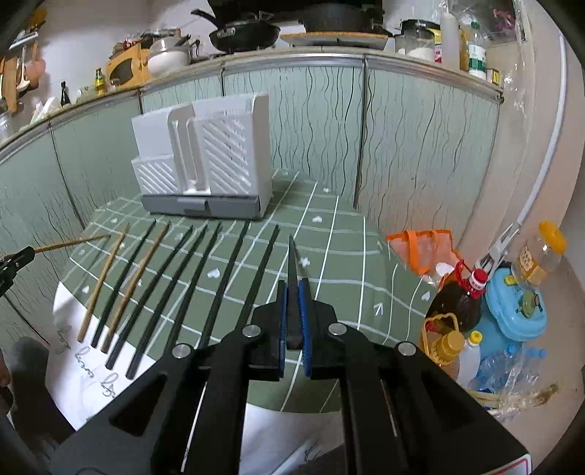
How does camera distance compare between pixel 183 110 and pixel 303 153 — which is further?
pixel 303 153

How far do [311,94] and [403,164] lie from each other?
13.35 inches

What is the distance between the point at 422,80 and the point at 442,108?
0.320ft

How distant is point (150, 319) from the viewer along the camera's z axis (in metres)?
0.20

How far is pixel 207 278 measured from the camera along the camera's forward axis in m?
0.25

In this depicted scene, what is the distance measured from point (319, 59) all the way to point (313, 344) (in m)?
0.67

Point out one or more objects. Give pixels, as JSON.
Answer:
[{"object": "black chopstick", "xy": [291, 263]}]

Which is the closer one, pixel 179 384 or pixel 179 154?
pixel 179 384

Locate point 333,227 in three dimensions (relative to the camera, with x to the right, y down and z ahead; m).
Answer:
(0.064, -0.008, 0.326)

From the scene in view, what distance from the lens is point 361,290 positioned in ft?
0.75

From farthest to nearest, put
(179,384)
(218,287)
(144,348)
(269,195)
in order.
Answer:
(269,195)
(218,287)
(144,348)
(179,384)

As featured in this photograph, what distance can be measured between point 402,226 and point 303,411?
69.4 centimetres

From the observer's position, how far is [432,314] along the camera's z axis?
1.464 ft

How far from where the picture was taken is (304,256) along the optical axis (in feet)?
0.91

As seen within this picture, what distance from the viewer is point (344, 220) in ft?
1.12

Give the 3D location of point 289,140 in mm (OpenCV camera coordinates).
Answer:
(-3, -294, 667)

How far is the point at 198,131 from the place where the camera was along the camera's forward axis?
0.27 meters

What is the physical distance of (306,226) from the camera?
332 millimetres
